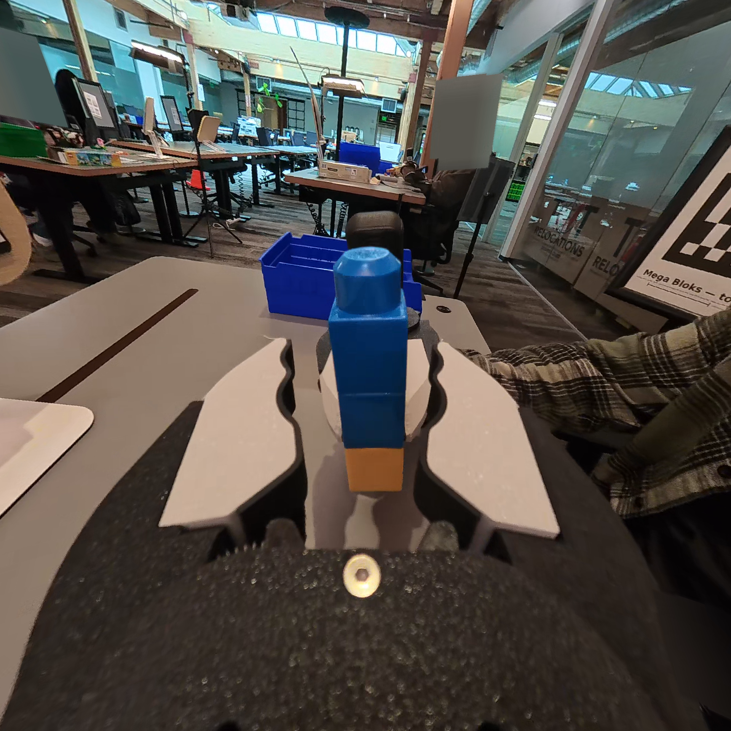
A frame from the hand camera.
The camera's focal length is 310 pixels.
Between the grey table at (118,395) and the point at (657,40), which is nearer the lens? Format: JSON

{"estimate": "grey table at (118,395)"}

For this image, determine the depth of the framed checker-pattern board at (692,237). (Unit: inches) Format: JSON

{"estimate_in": 22.2}

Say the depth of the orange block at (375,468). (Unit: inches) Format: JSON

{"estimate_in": 6.9}

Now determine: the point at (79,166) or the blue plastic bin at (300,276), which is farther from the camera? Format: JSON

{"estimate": "point at (79,166)"}

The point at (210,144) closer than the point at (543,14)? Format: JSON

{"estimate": true}

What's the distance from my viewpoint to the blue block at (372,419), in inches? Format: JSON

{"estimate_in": 6.1}

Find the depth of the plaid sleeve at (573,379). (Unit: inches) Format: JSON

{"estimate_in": 13.9}

